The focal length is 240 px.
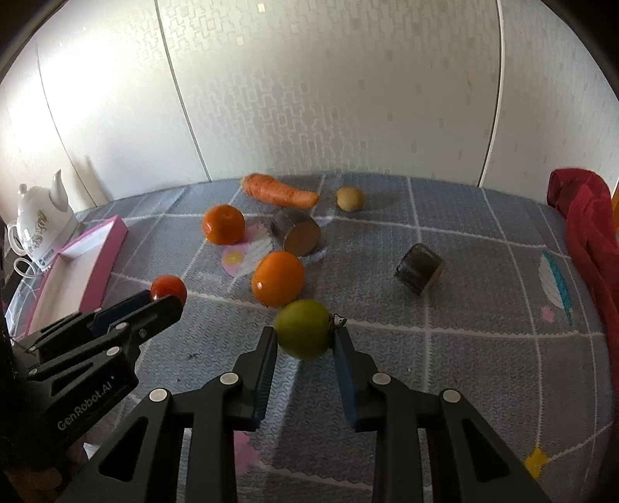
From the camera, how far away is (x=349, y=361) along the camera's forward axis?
0.291ft

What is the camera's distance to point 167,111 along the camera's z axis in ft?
0.794

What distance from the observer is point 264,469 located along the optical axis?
0.334 ft

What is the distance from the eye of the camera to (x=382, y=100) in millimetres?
204

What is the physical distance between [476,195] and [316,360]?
0.894ft

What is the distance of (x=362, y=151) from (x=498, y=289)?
0.216 metres

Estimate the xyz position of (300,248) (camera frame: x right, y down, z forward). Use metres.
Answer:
(-0.003, -0.017, 0.193)

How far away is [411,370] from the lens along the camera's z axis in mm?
130

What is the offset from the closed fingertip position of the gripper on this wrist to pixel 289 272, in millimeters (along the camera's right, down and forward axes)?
(-11, -35, 31)

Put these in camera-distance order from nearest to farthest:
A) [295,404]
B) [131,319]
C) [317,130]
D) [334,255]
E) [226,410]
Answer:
[226,410], [131,319], [295,404], [334,255], [317,130]

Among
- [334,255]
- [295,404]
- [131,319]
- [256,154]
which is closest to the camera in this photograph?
[131,319]

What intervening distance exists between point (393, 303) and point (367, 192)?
142 millimetres

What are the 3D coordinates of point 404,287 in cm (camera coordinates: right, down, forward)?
(7.6, 1.3, 17.0)

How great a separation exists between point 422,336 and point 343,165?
228 millimetres

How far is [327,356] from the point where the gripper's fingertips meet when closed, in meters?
0.028

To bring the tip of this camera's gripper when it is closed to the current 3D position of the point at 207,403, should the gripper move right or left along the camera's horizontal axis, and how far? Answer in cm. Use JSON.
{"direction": "left", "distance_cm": 3.2}

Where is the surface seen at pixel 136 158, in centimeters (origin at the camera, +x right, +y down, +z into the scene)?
(-29.5, -19.7, 30.8)

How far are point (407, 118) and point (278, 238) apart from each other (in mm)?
204

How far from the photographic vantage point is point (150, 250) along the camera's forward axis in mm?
244

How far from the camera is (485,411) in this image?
10.0 centimetres

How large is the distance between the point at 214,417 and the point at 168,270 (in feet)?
0.658

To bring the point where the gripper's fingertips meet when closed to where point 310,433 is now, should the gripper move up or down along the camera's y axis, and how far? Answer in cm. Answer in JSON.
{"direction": "down", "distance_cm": 5.9}

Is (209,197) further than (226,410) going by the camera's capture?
Yes

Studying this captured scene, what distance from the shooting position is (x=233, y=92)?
0.221m

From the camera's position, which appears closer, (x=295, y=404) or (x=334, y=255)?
(x=295, y=404)

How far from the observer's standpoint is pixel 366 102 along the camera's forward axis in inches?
8.26

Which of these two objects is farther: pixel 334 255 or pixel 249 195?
pixel 249 195
